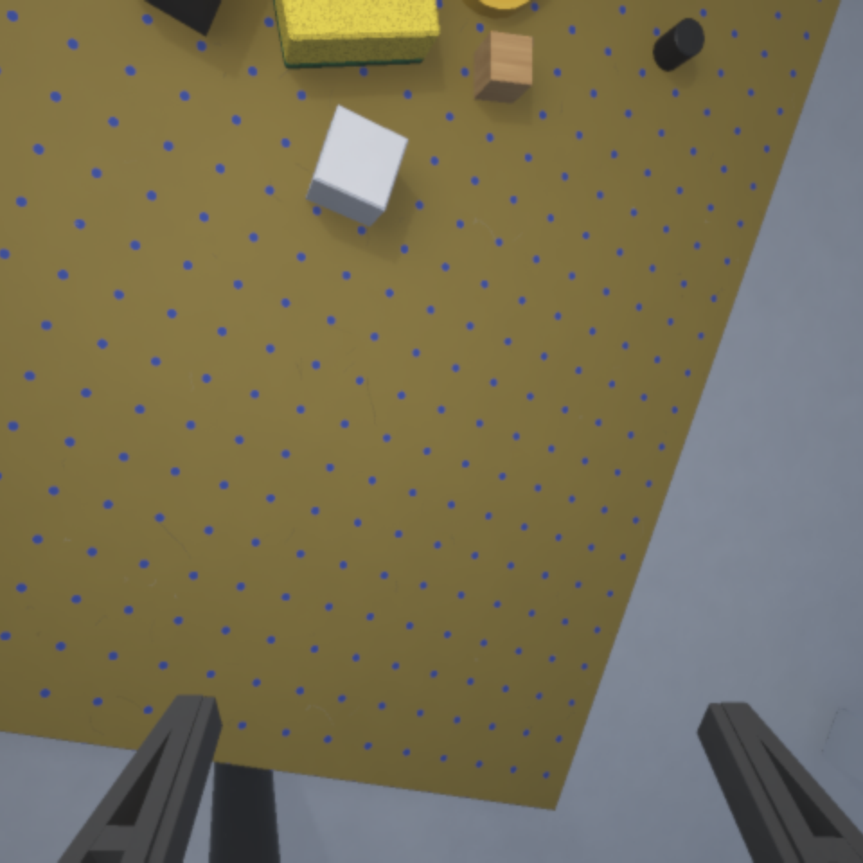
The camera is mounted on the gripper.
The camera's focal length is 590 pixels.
the block at (502, 67) side-to-side offset from the jaws: 0.049 m to the right
distance from fingertips to pixel (516, 430): 0.341 m
Image vertical correction to aim the jaws at pixel (279, 38): up
finger-to-cube at (356, 168) gap: 0.312 m
